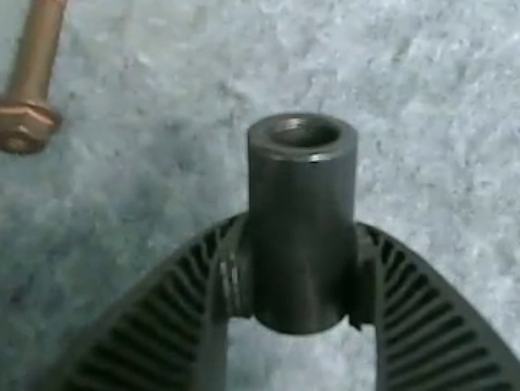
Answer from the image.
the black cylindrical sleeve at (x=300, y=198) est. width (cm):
2
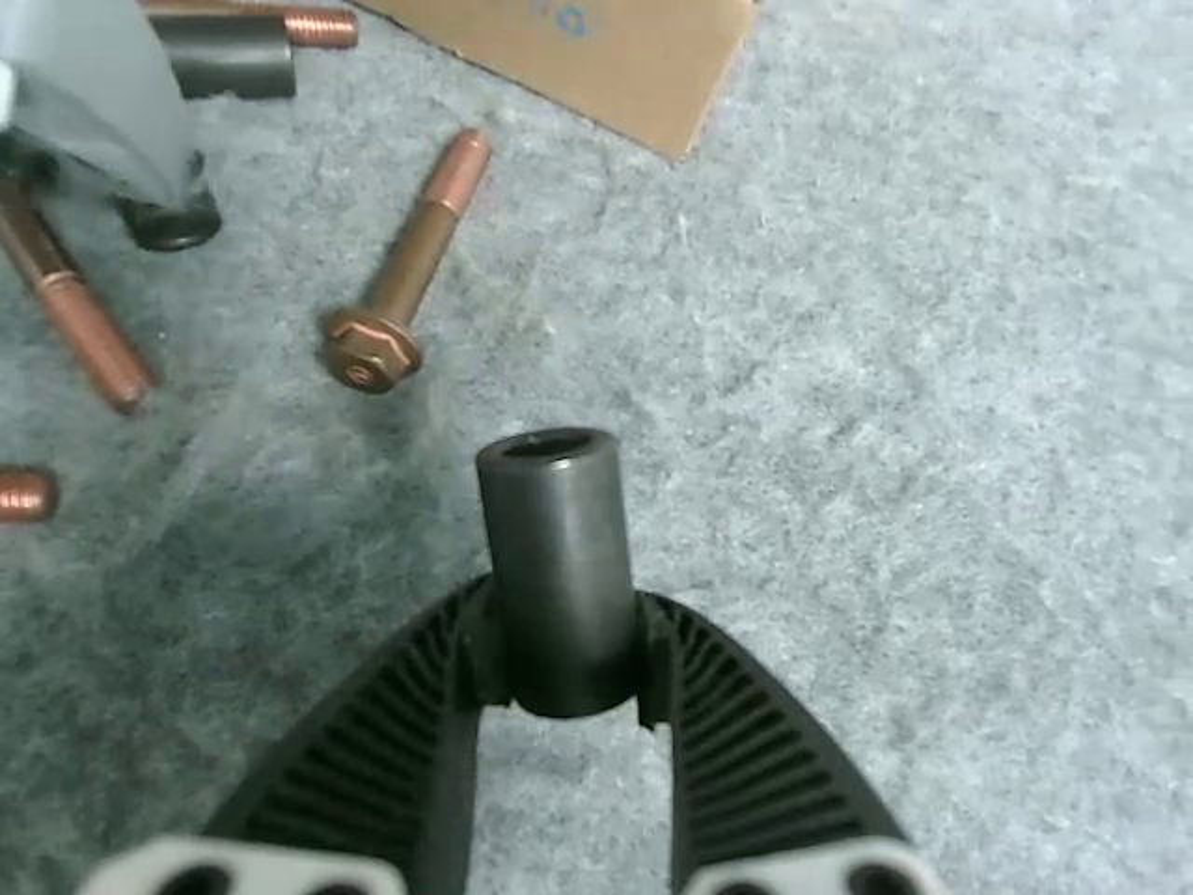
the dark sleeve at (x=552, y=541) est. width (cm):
2
